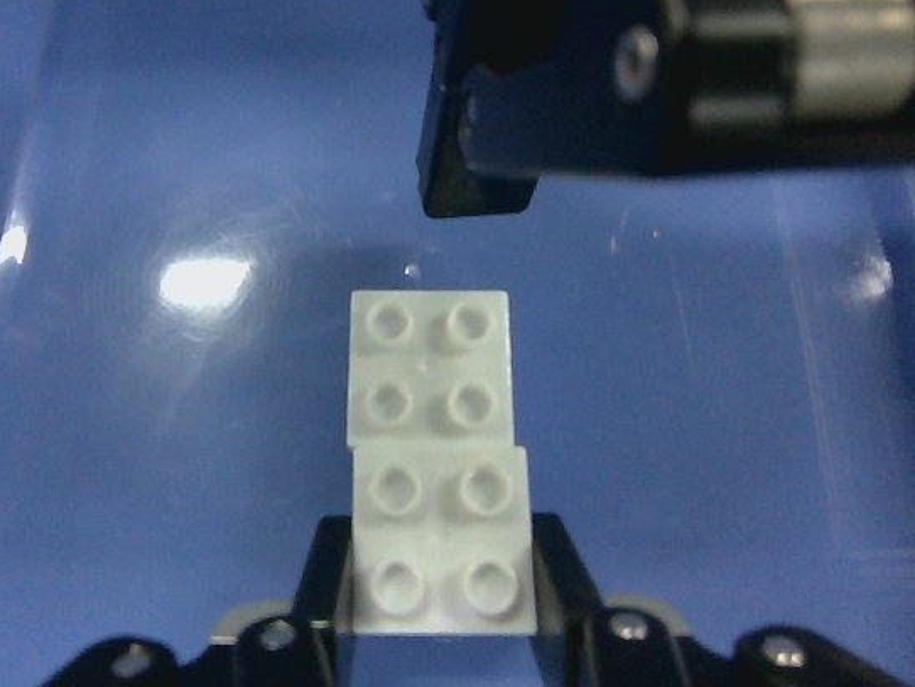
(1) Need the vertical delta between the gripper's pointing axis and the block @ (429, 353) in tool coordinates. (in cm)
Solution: Up by 4.4 cm.
